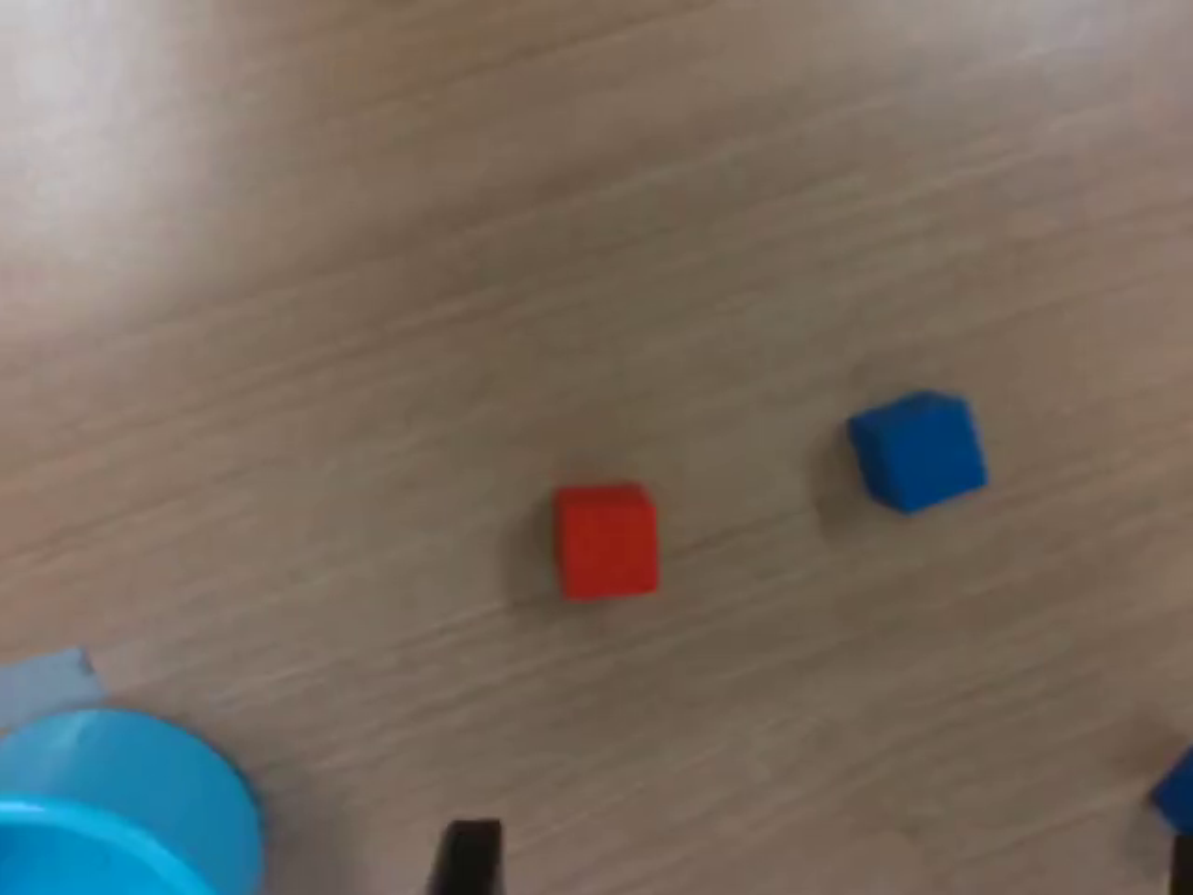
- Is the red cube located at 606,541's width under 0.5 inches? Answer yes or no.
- No.
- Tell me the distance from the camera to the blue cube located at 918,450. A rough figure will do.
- ~12 inches.
